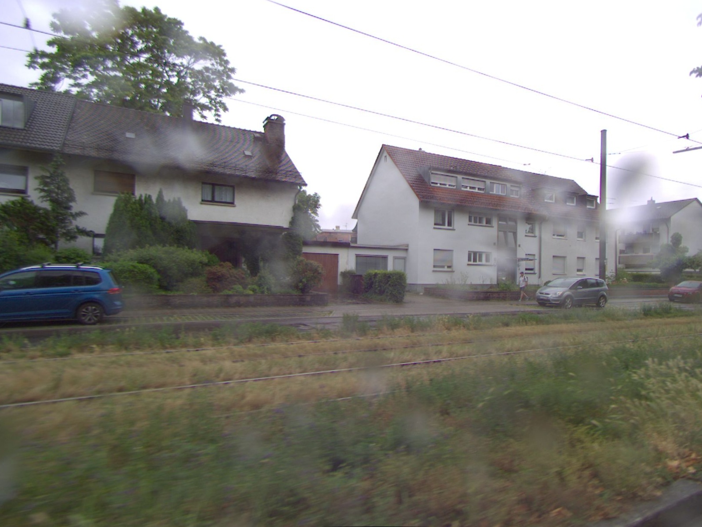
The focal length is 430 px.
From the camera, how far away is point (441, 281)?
1181 inches

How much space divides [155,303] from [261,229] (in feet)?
23.7

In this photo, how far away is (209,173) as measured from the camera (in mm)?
23144

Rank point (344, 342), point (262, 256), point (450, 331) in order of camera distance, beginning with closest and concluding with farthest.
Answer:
point (344, 342)
point (450, 331)
point (262, 256)

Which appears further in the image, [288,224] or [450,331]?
[288,224]

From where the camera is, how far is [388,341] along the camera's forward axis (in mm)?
9713

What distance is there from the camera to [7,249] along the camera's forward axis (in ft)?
50.0

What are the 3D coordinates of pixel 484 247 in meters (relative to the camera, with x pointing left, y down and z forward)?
(-10.06, -1.18, 31.80)

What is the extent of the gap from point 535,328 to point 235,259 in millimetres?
16835

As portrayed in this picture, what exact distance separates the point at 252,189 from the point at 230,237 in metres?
2.82

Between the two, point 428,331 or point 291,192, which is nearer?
point 428,331

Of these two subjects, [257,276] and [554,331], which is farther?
[257,276]

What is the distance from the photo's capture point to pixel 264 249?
2429cm

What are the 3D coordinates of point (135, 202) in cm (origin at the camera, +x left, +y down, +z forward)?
(923, -250, 1926)

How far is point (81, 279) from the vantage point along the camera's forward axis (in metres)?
13.0

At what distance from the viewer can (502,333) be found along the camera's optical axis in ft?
35.4

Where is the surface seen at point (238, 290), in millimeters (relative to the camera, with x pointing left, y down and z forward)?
(4777, 1123, 18892)

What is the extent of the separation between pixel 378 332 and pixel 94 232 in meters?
16.4

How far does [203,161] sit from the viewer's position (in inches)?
905

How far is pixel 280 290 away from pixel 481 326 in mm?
10460

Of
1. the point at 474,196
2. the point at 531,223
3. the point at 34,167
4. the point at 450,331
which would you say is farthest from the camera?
the point at 531,223

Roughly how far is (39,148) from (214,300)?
976cm

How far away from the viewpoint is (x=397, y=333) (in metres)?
10.7
